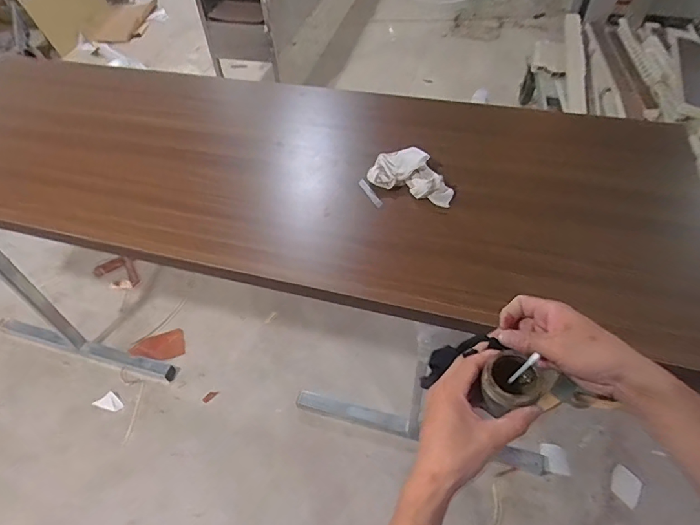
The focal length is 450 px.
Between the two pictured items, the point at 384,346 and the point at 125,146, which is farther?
the point at 384,346

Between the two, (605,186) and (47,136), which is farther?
(47,136)

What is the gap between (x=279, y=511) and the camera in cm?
133.9

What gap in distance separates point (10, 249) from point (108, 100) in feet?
3.805

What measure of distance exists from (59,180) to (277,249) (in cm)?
62.5

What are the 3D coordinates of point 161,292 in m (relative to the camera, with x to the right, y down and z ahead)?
(-0.825, 0.131, 1.919)

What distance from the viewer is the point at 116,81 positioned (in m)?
1.380

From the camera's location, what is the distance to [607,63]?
86.85 inches

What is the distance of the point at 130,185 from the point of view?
1.072 metres

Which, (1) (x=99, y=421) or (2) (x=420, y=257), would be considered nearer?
(2) (x=420, y=257)

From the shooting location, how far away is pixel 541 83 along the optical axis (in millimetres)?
2430

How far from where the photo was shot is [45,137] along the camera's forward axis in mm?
1238

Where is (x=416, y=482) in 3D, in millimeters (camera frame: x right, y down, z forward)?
(59, 196, 400)

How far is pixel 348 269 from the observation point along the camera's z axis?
893 millimetres

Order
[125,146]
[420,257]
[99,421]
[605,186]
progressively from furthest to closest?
[99,421] > [125,146] > [605,186] > [420,257]

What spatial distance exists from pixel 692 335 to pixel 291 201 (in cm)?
80.6

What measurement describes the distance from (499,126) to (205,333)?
51.58 inches

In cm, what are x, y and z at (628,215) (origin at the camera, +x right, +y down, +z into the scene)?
(63.5, -10.7, 104.1)

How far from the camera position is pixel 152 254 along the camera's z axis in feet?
3.033

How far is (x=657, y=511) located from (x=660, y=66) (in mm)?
2040

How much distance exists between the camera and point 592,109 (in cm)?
218.7

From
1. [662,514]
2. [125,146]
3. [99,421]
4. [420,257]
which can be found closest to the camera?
[420,257]

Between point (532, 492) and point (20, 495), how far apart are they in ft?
5.410
